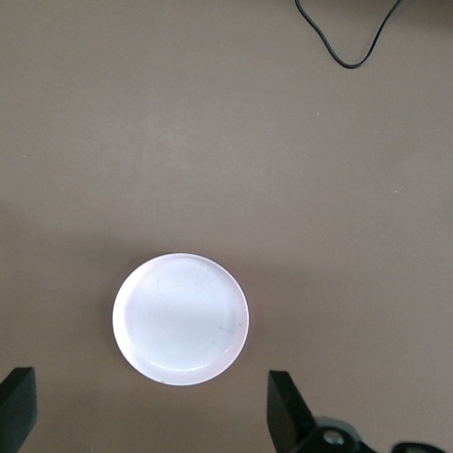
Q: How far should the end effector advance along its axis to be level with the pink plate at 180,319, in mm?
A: around 381 millimeters
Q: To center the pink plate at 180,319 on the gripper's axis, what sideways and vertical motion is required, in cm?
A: right: 1.3 centimeters, down: 10.2 centimeters
